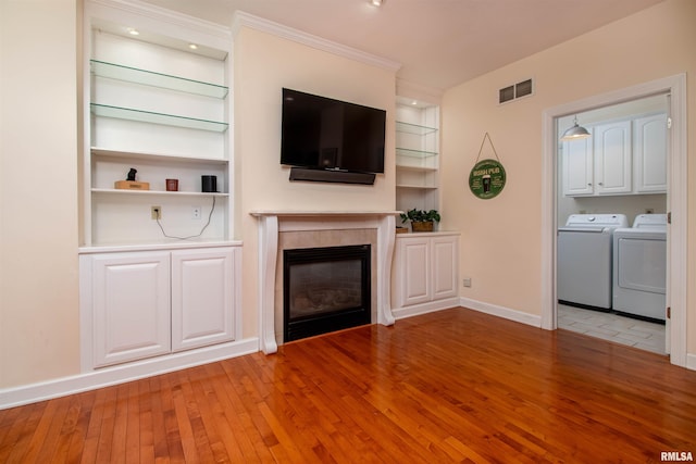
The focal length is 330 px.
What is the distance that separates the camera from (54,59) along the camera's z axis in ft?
6.89

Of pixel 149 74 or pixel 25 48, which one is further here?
pixel 149 74

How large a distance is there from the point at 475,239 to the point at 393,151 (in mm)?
1499

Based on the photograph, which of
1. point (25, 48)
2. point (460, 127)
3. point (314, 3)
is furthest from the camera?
point (460, 127)

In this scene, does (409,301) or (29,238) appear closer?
(29,238)

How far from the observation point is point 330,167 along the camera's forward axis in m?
3.12

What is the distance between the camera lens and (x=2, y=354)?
1.99m

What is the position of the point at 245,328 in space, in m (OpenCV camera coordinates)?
(-0.88, 0.82, 2.82)

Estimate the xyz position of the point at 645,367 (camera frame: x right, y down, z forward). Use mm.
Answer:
(2224, 1016, 2475)

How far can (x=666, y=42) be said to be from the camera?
8.32ft

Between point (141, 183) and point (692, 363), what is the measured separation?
4.38 meters

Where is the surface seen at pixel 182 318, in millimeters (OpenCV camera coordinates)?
(-1264, 663, 2521)

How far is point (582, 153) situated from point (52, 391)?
6017 mm

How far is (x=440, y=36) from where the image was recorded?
3.03m

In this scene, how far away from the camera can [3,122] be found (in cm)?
198

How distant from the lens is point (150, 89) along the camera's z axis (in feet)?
9.10

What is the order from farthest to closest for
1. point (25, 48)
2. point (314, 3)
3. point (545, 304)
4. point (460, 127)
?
point (460, 127) → point (545, 304) → point (314, 3) → point (25, 48)

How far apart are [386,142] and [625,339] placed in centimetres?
296

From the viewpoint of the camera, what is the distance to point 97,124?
2.58m

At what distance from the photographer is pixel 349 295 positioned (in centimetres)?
340

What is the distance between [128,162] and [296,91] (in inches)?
59.4

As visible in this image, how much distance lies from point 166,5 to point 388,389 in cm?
325

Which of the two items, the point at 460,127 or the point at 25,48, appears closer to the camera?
the point at 25,48
